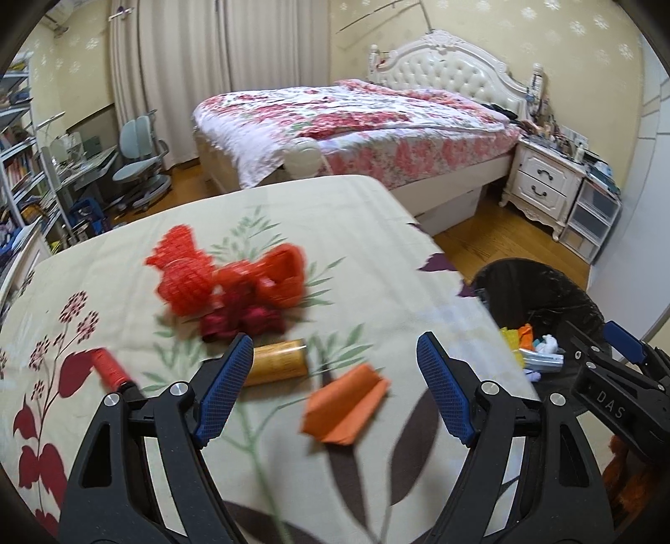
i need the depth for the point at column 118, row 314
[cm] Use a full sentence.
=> From the lens, the point at column 118, row 314 is about 18.9 centimetres away.
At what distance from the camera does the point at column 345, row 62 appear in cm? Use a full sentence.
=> The point at column 345, row 62 sits 254.4 centimetres from the camera.
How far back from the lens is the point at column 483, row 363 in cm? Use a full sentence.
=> The z-distance from the camera to the point at column 483, row 363 is 16.4 centimetres.
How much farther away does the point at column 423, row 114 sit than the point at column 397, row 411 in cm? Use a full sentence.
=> The depth offset of the point at column 423, row 114 relative to the point at column 397, row 411 is 74.7 centimetres.
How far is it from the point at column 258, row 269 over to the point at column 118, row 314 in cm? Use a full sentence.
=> Going straight from the point at column 258, row 269 to the point at column 118, row 314 covers 16.7 centimetres.
